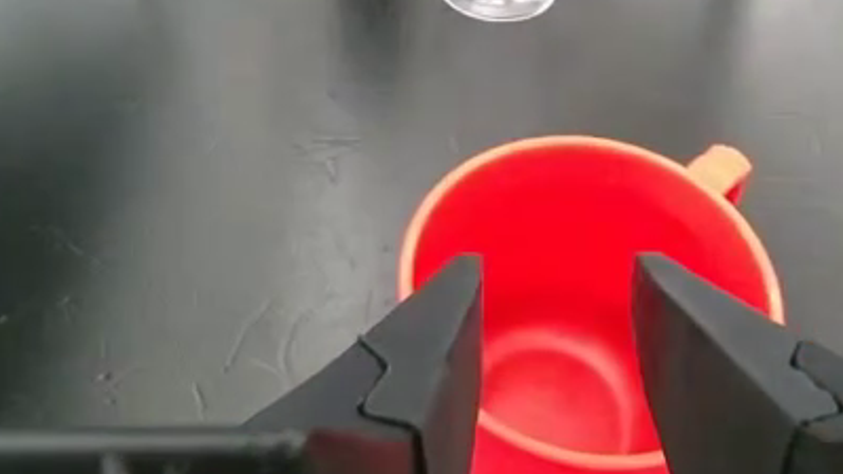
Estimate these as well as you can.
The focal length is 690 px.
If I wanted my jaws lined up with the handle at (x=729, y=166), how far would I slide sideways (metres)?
Looks like 0.056 m right.
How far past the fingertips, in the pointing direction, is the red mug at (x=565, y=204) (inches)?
The red mug at (x=565, y=204) is 2.9 in ahead.
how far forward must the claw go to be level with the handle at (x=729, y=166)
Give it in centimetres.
8.9 cm more.
